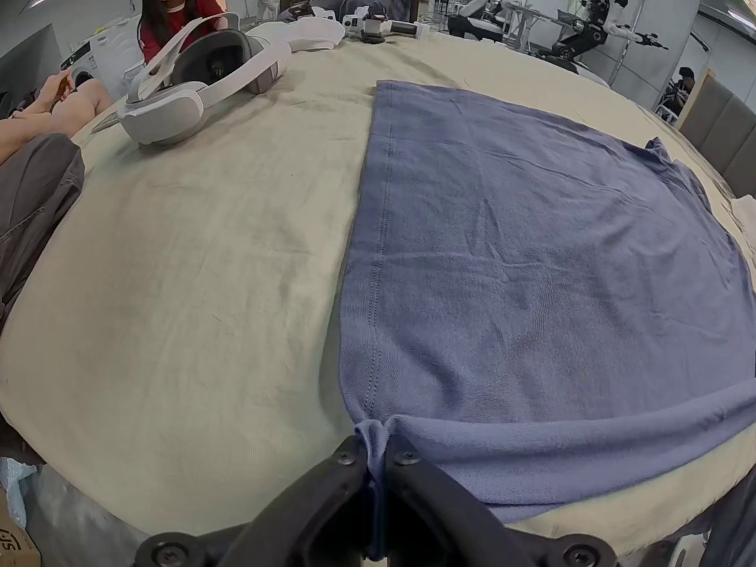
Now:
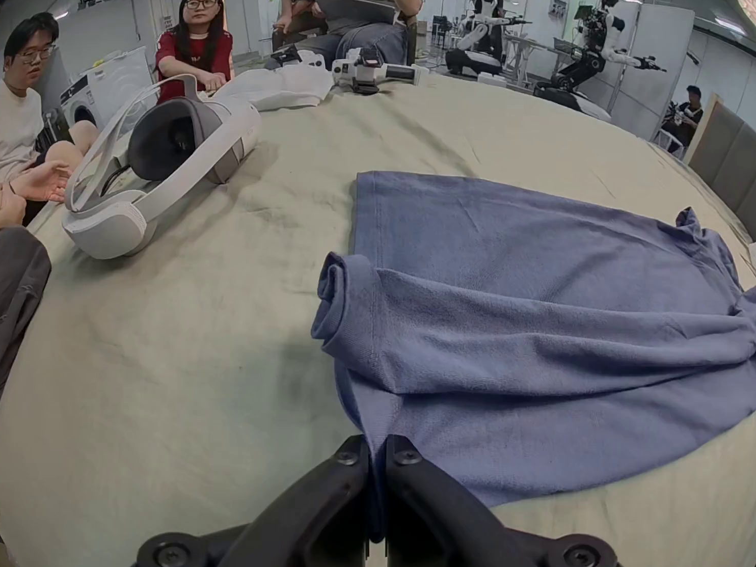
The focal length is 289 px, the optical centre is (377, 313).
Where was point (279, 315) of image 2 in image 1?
[321, 150]
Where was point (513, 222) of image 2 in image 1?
[494, 117]
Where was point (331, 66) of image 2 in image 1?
[342, 20]
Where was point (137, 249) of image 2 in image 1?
[191, 131]
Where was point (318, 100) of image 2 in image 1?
[333, 44]
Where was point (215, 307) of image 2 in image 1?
[269, 151]
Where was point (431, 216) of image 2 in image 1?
[430, 108]
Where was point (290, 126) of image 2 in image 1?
[311, 61]
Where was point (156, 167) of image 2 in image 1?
hidden
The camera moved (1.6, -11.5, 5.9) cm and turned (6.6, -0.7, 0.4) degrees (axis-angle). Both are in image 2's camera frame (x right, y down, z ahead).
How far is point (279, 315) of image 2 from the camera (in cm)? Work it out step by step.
In image 1: (321, 150)
Lens distortion: too large to triangulate
Depth ~ 17.7 cm
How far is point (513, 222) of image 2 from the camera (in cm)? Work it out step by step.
In image 1: (494, 117)
Lens distortion: too large to triangulate
Depth ~ 23.2 cm
